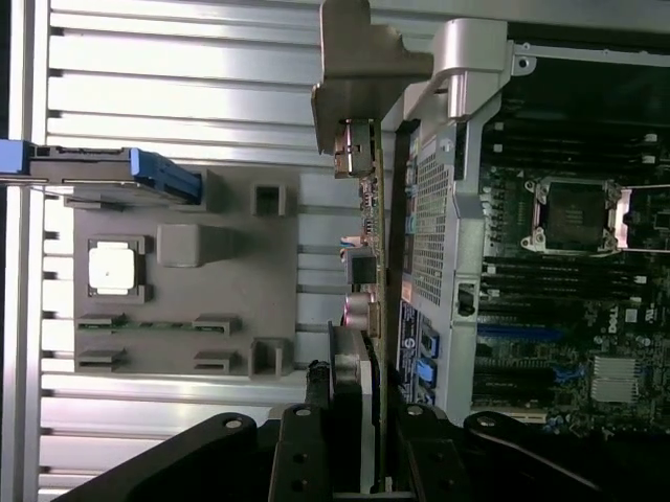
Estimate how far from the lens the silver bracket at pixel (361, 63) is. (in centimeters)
9.9 cm
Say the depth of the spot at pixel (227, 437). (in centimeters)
9.3 cm
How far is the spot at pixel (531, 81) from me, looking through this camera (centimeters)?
29.3 cm
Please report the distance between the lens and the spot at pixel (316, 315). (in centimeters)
41.8 cm
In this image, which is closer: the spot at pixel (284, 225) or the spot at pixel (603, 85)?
the spot at pixel (603, 85)
